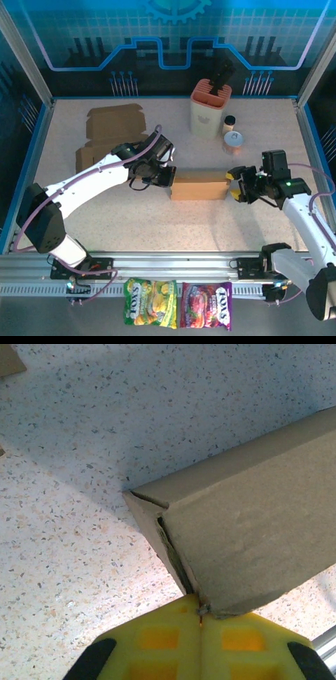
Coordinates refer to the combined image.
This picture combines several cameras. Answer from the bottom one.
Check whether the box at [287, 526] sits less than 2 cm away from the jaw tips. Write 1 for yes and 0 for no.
0
